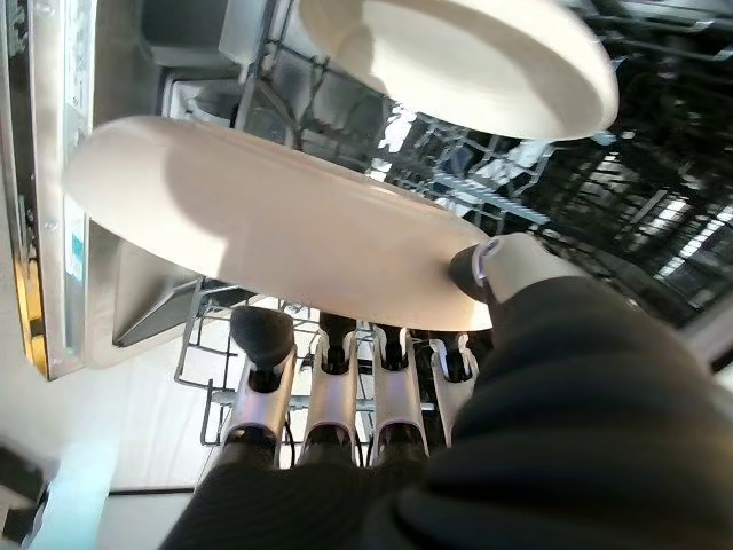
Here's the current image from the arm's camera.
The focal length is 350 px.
From the camera, how far is point (64, 219)? Reply in plain English.
Answer:
Relative to the camera, point (64, 219) sits at a depth of 0.295 m.
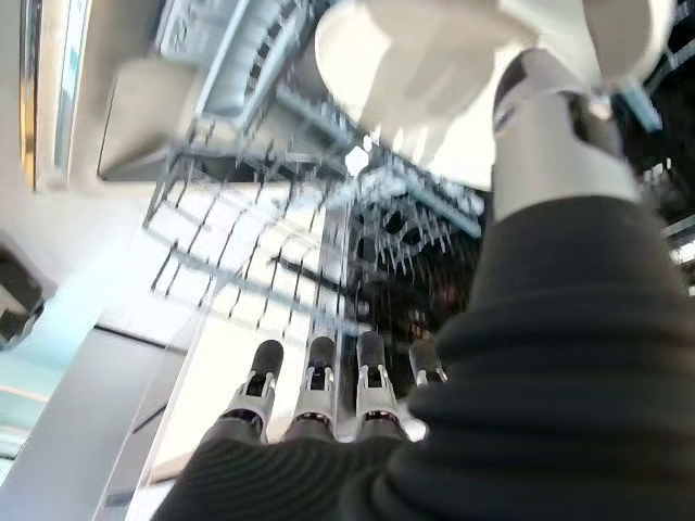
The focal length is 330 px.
From the camera, how far is point (42, 35)? Reply in plain English.
Answer:
Relative to the camera, point (42, 35) sits at a depth of 0.269 m.
